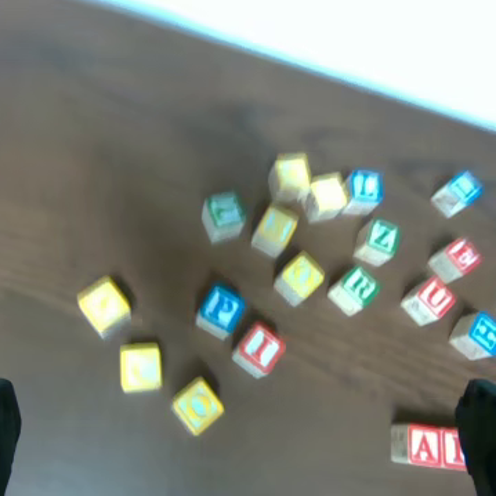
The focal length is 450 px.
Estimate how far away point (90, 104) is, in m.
0.456
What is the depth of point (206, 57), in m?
0.508
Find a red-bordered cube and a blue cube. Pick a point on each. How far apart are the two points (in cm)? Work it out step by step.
Red-bordered cube: at (260, 350), depth ≈ 36.7 cm
Blue cube: at (223, 308), depth ≈ 37.4 cm
Gap in the image plane ≈ 4.5 cm
Depth gap = 37.4 - 36.7 = 0.7 cm
Straight-line distance = sqrt(gap in the image plane^2 + depth gap^2) = sqrt(4.5^2 + 0.7^2) = 4.6 cm
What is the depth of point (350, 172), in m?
0.488
